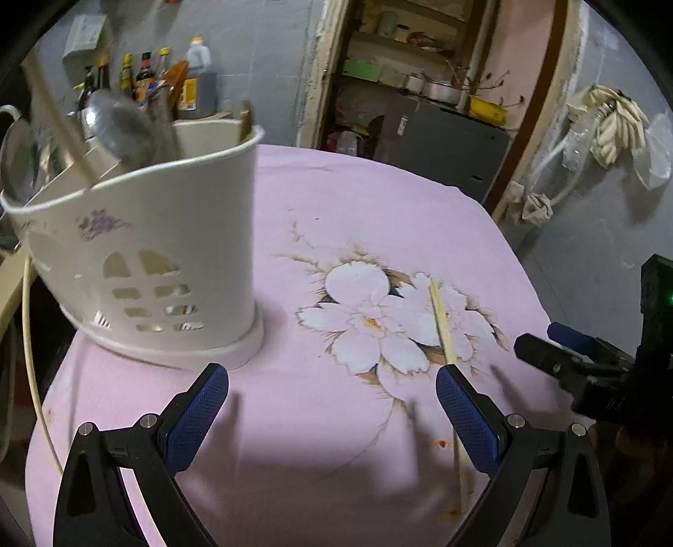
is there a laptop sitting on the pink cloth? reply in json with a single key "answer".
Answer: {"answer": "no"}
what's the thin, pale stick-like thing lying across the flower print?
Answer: It looks like a wooden chopstick.
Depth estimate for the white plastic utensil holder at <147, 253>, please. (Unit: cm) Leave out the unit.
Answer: 7.3
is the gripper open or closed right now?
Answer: The gripper is open, with its two fingers spread apart.
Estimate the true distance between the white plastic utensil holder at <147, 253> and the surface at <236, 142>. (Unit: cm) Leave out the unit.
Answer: 5.4
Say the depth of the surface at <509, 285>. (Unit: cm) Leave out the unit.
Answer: 26.9
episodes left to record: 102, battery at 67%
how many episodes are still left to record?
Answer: 102 episodes
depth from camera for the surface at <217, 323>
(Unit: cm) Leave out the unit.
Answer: 11.9
